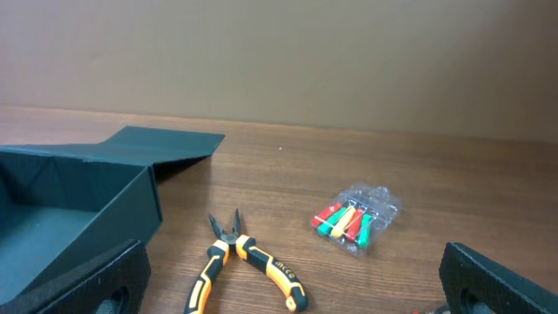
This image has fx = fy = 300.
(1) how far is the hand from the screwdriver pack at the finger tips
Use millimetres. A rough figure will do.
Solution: The fingertips are 280 millimetres from the screwdriver pack.
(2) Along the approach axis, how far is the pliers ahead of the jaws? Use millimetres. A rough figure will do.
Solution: Around 176 millimetres forward.
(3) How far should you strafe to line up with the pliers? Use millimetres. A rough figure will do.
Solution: My estimate is 67 millimetres left.
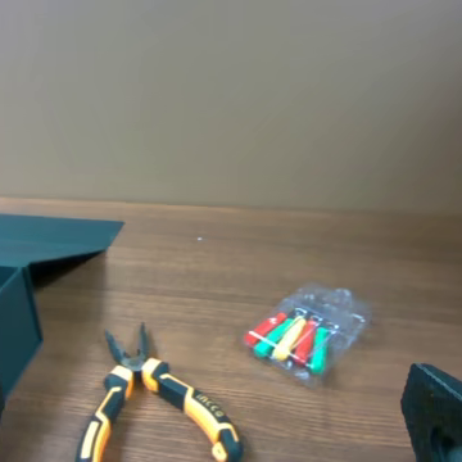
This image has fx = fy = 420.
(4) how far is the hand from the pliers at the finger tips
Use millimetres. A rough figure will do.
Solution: The fingertips are 246 millimetres from the pliers.
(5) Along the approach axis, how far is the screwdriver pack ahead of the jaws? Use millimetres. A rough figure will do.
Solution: Around 225 millimetres forward.
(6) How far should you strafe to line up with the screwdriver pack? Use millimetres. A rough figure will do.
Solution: My estimate is 94 millimetres right.
